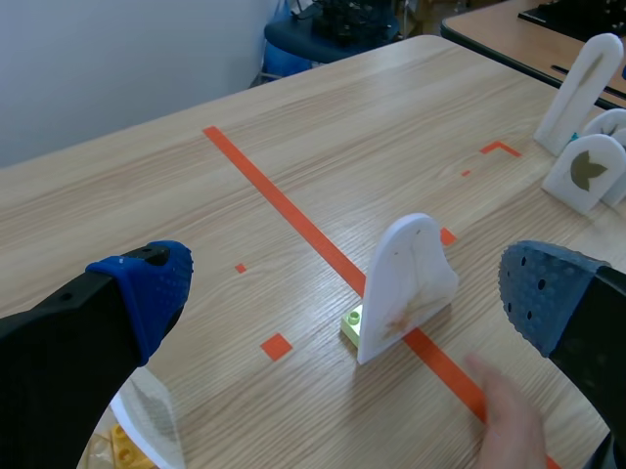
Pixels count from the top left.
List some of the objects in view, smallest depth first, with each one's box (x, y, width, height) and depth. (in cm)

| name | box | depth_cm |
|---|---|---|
| yellow toy brick | [340, 305, 22, 43] | 32.3 |
| blue chair | [265, 1, 134, 63] | 167.1 |
| blue plastic bag | [263, 0, 49, 77] | 186.8 |

